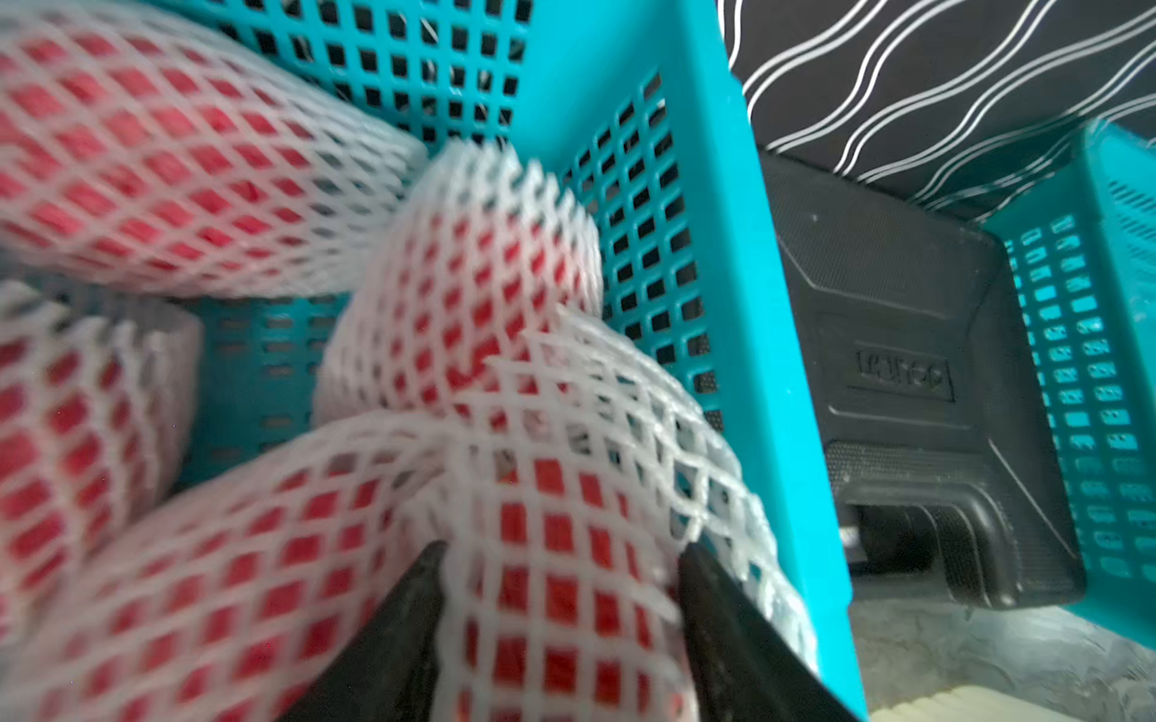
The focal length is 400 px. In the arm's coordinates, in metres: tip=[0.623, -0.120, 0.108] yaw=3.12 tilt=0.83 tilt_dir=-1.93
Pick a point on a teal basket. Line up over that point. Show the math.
Teal basket: pixel (604, 83)
Where the gripper would land: (542, 553)
Error right in the image ≈ 0.017 m
Error up in the image ≈ 0.152 m
Image right, in the arm's axes = (cos(yaw), sin(yaw)) = (cos(3.12), sin(3.12)) = (-1.000, 0.022)
Image up, in the arm's axes = (-sin(yaw), cos(yaw)) = (-0.022, -1.000)
Move = error right * image right + error up * image up = 0.017 * (-1.000, 0.022) + 0.152 * (-0.022, -1.000) = (-0.020, -0.152) m
Goal = tip + move = (0.623, -0.120) + (-0.020, -0.152) = (0.603, -0.272) m
Distance to move = sqrt((-0.020)^2 + (-0.152)^2) = 0.153 m
Lined up before moving (within 0.02 m)? 0.153 >= 0.02, so no
